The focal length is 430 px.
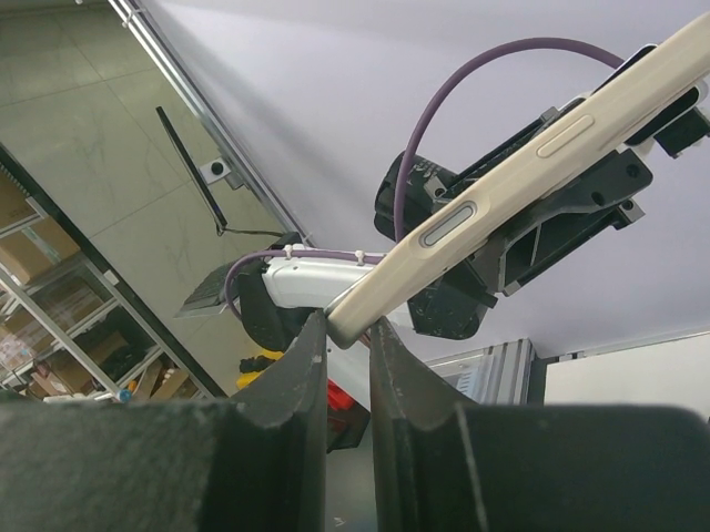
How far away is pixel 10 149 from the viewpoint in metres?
2.209

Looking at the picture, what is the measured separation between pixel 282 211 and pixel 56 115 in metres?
2.300

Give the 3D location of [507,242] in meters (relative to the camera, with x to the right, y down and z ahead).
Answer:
(0.071, -0.014, 0.204)

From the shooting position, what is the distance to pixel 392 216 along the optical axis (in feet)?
1.118

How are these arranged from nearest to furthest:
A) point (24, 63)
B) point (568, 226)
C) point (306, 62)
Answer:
point (568, 226)
point (306, 62)
point (24, 63)

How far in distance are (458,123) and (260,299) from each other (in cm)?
38.4

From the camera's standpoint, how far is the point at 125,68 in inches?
107.49

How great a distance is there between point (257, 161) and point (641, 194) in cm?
62.9

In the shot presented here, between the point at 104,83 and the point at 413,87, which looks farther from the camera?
the point at 104,83

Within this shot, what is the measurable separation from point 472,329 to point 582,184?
7.04 inches

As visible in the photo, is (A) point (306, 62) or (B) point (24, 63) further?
(B) point (24, 63)

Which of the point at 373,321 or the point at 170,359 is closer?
the point at 373,321

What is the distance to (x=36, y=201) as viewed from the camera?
223.3cm

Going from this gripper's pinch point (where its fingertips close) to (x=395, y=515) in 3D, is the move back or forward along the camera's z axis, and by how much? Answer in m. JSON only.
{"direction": "back", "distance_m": 0.086}

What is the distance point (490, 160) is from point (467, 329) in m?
0.161

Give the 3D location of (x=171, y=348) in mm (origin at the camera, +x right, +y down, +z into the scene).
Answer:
(-1085, 452, 2528)

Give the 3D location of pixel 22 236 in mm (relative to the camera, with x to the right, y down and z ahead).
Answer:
(-1661, -174, 2132)

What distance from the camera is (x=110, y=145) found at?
99.76 inches

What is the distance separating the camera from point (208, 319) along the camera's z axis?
2.698 metres

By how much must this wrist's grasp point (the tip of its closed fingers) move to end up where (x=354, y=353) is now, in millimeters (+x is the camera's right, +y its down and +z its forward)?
(-1, 76, 351)

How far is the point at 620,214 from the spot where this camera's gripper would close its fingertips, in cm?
17.8

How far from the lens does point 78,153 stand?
2409mm

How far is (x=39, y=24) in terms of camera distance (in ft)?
8.058

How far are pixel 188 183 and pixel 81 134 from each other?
0.627 meters

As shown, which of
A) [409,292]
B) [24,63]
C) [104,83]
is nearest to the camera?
[409,292]

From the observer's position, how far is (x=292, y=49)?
0.663 m

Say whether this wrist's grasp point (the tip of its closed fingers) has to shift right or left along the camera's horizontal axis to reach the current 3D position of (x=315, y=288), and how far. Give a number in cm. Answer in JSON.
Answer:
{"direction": "left", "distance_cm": 3.9}
